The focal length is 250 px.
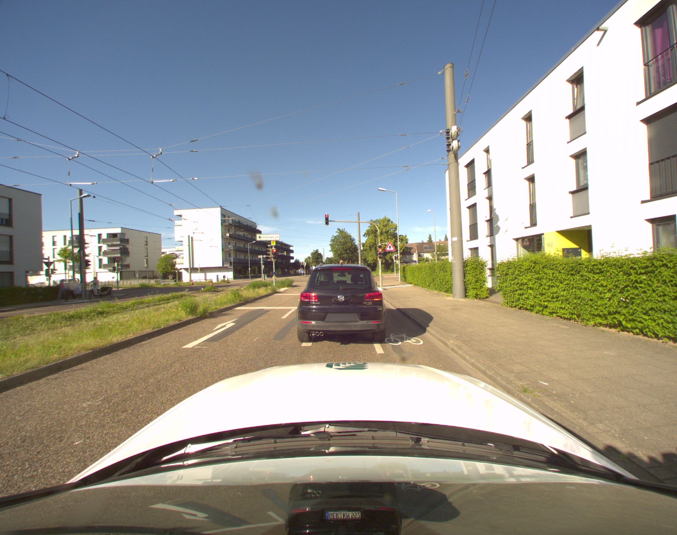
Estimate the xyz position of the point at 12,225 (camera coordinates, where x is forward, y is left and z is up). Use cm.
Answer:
(2022, 2643, 318)

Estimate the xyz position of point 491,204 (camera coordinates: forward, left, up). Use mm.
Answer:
(15096, -8863, 3609)

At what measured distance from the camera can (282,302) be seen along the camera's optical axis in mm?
12069

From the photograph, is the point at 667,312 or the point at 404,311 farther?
the point at 404,311

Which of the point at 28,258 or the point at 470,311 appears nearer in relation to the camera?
the point at 470,311

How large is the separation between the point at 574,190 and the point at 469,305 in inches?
234

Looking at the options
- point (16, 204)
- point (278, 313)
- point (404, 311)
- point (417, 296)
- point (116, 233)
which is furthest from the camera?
point (116, 233)

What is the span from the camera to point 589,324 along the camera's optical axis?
18.6 ft

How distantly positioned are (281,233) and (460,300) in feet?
46.1

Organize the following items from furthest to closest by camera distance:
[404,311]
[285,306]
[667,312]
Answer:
[285,306] → [404,311] → [667,312]

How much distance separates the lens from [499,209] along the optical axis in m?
13.9

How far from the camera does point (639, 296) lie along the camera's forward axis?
449 cm

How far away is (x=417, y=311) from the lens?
822 centimetres

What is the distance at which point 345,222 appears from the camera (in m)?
19.8

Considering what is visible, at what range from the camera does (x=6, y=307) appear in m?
16.1

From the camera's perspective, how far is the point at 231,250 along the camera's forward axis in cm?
5757

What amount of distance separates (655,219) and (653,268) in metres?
4.89

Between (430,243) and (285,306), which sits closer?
(285,306)

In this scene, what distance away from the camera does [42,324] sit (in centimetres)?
819

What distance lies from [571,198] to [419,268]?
353 inches

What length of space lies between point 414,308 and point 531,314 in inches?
129

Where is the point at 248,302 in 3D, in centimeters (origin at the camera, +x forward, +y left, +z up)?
(1188, 445, -169)

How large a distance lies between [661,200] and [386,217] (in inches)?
1766
